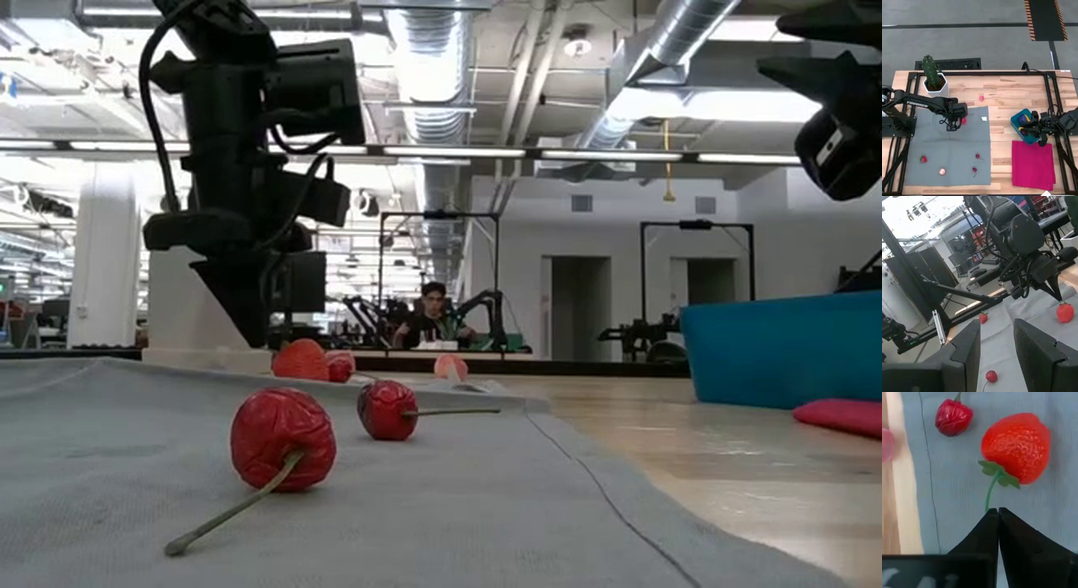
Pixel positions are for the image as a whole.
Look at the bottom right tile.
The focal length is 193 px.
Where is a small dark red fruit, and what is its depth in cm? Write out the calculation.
Position in the image: (953, 417)
Edge pixels: (946, 399), (972, 417)
Size in pixels = sqrt((972 - 946)^2 + (417 - 399)^2) = 32 px
Real size ≈ 1.8 cm
Distance = focal length * real size / size in pixels = 193 * 1.8 / 32 = 10.9 cm
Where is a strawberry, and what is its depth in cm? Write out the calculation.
Position in the image: (1017, 446)
Edge pixels: (983, 471), (1049, 431)
Size in pixels = sqrt((1049 - 983)^2 + (471 - 431)^2) = 77 px
Real size ≈ 4.0 cm
Distance = focal length * real size / size in pixels = 193 * 4.0 / 77 = 10.0 cm
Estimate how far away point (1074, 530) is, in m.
0.127
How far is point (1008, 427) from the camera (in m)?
0.095
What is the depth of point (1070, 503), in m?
0.124
